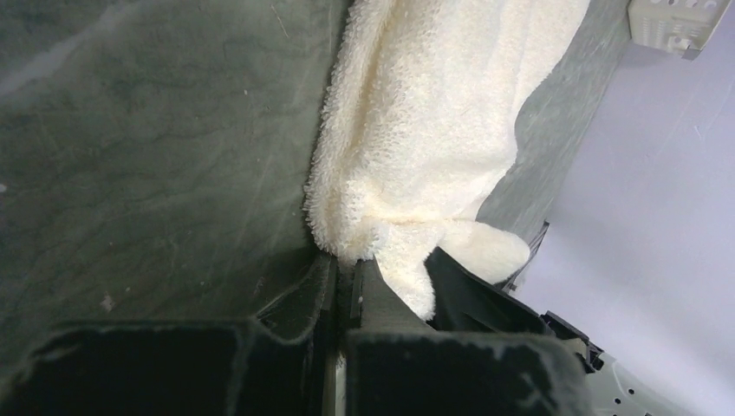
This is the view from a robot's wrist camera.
(1) Work out how far the gripper fingertips are from the white towel at (x=445, y=61). Report lengths in cm. Tell me briefly.
Solution: Something like 7.8 centimeters.
